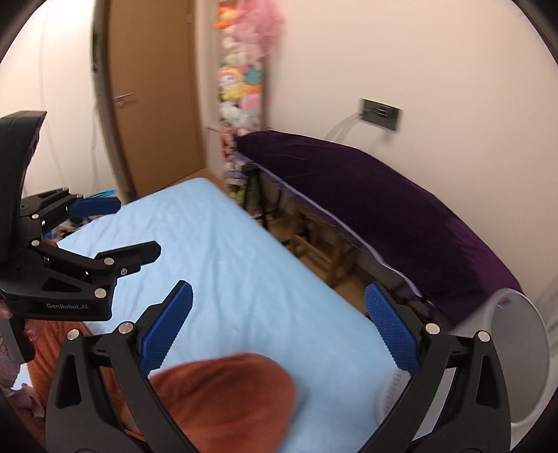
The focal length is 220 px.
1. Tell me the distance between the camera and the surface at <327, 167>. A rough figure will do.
71 cm
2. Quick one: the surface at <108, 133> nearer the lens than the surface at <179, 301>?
no
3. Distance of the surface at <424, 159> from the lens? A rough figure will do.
61 cm
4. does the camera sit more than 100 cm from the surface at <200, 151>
yes
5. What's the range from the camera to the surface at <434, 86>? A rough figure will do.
45 cm
